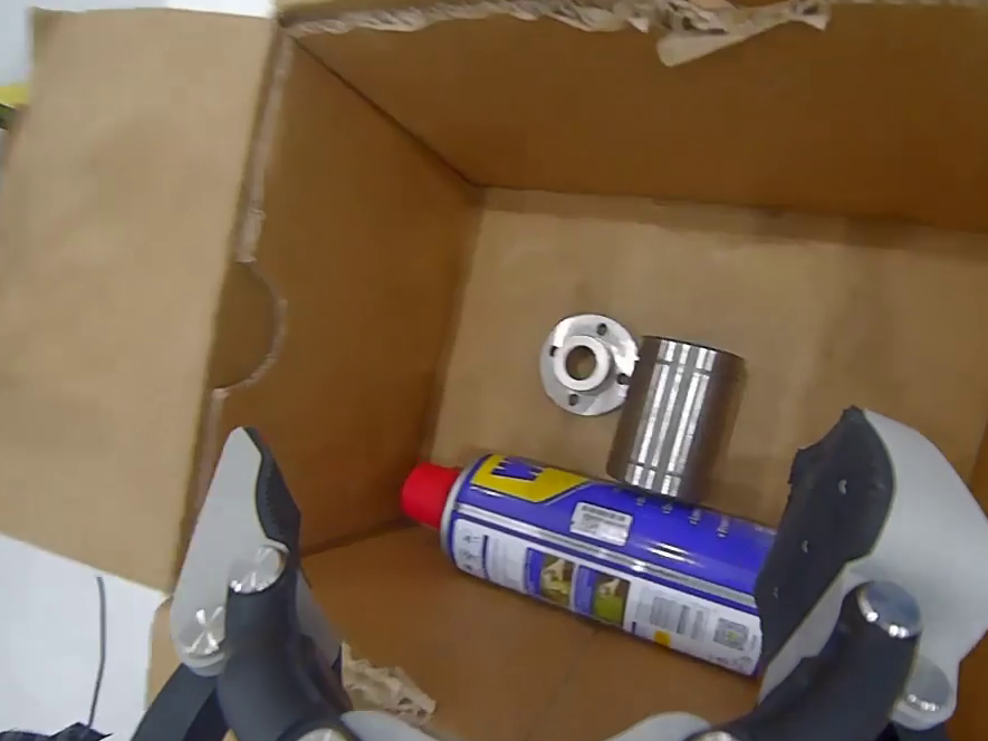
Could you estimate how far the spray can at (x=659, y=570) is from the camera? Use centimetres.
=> Approx. 23 centimetres.
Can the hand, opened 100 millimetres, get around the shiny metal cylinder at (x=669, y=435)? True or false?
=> True.
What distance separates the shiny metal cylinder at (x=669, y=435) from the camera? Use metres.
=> Approx. 0.24 metres.
